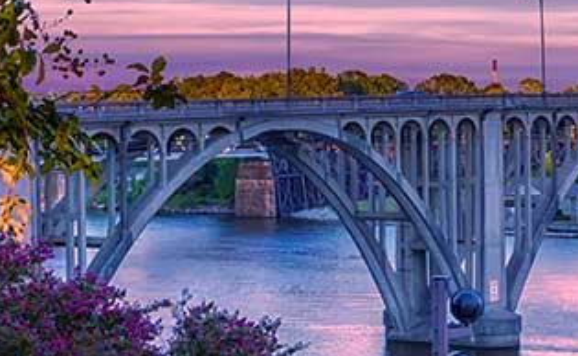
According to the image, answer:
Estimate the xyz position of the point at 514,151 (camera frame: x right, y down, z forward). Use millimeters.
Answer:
(7231, -852, 51335)

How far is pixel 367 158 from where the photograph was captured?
45136 millimetres

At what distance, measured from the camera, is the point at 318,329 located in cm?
4801

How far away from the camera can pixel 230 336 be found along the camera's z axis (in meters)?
21.2

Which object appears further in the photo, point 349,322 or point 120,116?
point 349,322

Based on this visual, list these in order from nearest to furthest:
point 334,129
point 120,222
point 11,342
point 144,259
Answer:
point 11,342 < point 120,222 < point 334,129 < point 144,259

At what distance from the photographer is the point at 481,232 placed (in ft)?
160

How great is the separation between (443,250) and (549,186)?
624cm

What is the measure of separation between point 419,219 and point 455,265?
1874 millimetres

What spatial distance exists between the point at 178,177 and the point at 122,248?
309 centimetres

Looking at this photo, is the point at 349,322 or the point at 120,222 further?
the point at 349,322

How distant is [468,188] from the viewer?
161 ft

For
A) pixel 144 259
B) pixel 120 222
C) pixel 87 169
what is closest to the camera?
pixel 87 169

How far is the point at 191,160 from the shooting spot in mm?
38007

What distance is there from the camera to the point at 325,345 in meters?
45.1

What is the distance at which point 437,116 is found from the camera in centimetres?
4803

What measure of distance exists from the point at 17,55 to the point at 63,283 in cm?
1533

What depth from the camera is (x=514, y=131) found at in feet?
169

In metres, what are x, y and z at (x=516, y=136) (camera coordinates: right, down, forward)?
(7.25, -1.32, 51.08)

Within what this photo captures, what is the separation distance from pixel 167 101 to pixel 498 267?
1676 inches

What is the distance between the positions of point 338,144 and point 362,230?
3.10m

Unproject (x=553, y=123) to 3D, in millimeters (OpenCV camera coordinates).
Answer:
(8730, -1790, 52821)

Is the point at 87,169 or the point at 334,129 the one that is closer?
the point at 87,169
